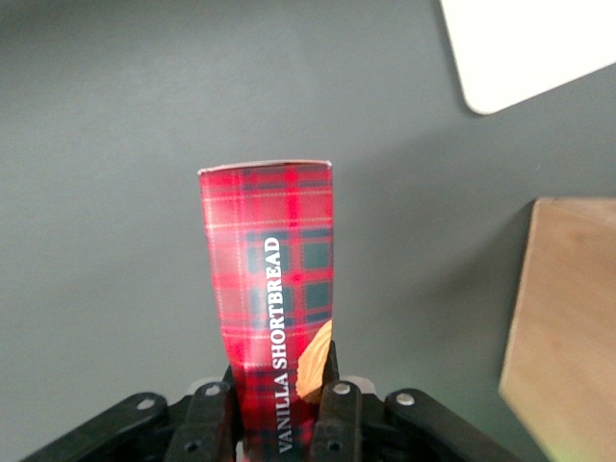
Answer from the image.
depth reading for the plaid box located at (271, 280) = 11 centimeters.
less depth (the spot at pixel (432, 232) vs the spot at pixel (415, 386)) = The spot at pixel (432, 232).
camera range to the cream tray located at (525, 43) = 49 centimeters.
the spot at pixel (378, 34) camera depth = 48 centimeters.
the spot at pixel (194, 227) depth estimate = 54 centimeters.
the cream tray located at (525, 43) to the plaid box located at (271, 280) dist = 55 centimeters.
the spot at pixel (185, 212) depth = 54 centimeters.
farther one between the spot at pixel (597, 199) and the spot at pixel (298, 192) = The spot at pixel (597, 199).
